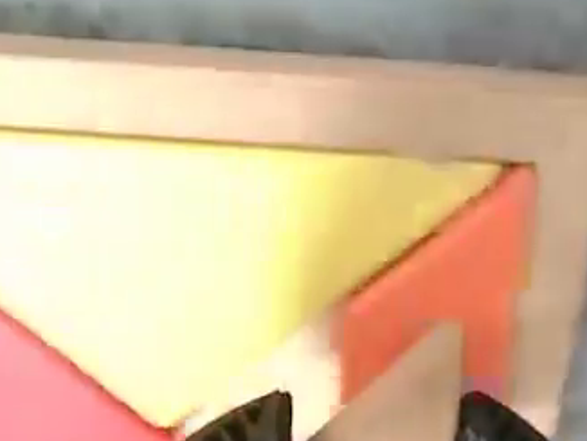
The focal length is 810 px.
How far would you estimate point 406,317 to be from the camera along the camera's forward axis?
0.118m

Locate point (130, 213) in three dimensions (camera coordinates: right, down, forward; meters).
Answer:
(-0.022, -0.001, 0.115)

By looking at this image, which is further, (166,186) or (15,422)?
(15,422)

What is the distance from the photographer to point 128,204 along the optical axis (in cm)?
11.5

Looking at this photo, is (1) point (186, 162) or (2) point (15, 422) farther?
(2) point (15, 422)

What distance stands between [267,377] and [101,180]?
0.039 metres

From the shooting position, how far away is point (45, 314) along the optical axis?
4.88 inches

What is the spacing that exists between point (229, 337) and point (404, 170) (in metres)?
0.037

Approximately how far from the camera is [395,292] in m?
0.116

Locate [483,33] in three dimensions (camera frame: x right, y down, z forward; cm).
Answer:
(2.5, -2.5, 10.9)

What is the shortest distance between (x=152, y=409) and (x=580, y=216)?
7.2 centimetres

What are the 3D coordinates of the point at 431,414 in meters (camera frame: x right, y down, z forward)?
(0.019, 0.027, 0.109)

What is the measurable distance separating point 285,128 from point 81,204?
0.100ft

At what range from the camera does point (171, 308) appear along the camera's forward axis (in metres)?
0.121

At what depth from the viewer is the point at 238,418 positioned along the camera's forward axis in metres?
0.116

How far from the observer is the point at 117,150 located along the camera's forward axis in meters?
0.111

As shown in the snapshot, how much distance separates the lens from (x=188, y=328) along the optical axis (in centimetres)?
12.2

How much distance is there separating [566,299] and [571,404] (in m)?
0.029

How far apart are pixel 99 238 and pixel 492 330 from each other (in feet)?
0.191

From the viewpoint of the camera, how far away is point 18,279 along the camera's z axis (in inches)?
4.79
